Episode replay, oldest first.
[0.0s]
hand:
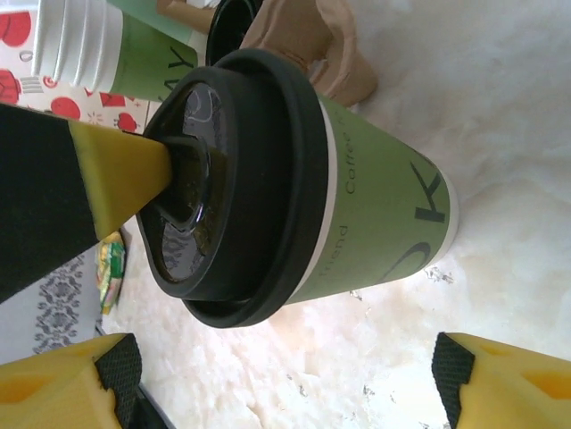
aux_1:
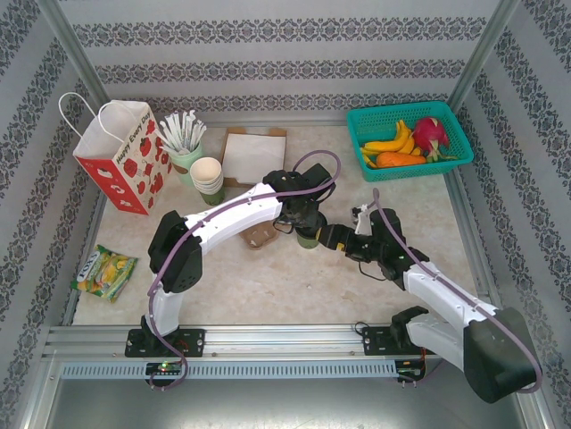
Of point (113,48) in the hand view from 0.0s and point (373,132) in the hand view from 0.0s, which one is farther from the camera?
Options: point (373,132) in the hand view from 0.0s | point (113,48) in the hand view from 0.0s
point (113,48) in the hand view from 0.0s
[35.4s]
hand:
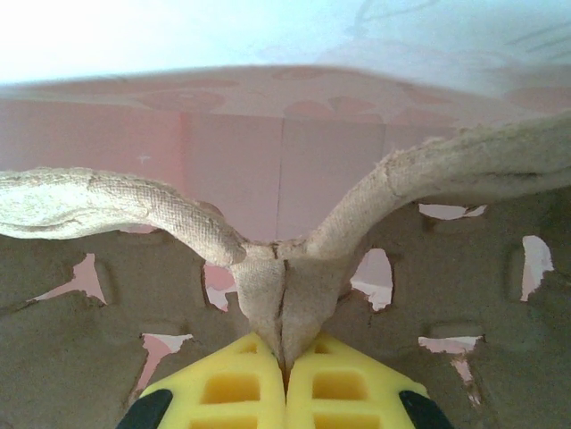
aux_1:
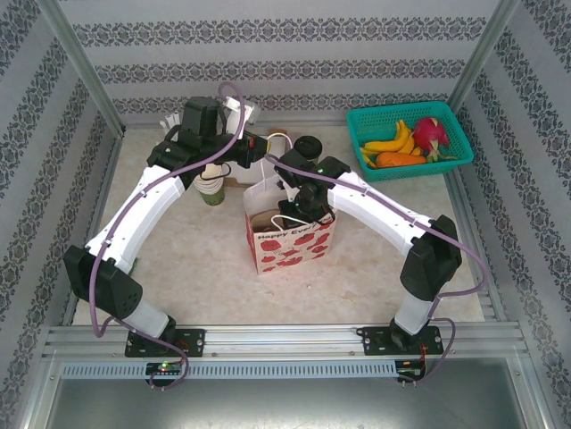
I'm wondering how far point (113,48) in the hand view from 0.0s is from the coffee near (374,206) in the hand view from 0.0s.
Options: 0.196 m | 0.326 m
0.326 m
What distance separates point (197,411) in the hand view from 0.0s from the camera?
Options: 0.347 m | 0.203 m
0.347 m
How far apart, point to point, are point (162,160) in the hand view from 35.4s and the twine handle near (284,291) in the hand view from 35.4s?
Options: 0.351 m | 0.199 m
0.199 m
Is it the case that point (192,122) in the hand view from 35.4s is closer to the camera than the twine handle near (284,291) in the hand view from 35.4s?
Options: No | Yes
No
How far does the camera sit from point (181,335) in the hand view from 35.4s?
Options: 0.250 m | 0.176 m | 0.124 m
0.124 m
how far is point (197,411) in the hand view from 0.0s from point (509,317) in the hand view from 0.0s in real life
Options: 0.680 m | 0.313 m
0.313 m
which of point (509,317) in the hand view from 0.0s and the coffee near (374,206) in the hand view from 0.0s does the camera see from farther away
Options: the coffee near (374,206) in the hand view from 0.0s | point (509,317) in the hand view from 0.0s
point (509,317) in the hand view from 0.0s
